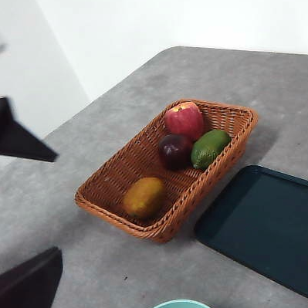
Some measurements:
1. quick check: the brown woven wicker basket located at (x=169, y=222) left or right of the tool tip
left
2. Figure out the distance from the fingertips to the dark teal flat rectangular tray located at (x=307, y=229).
37.2 cm
